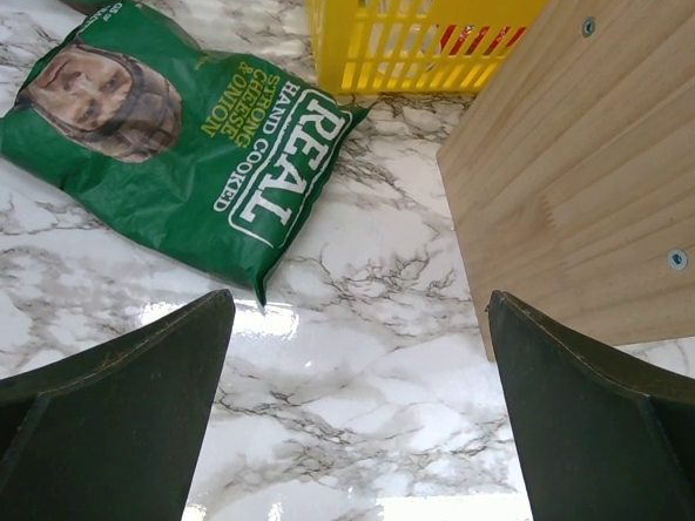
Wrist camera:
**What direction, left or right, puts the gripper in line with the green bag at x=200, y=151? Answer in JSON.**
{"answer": "left"}

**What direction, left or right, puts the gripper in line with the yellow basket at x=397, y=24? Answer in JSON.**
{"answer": "right"}

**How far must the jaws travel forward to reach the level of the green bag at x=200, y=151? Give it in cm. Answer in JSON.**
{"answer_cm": 20.1}

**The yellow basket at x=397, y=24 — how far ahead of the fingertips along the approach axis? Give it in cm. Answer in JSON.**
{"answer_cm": 26.6}

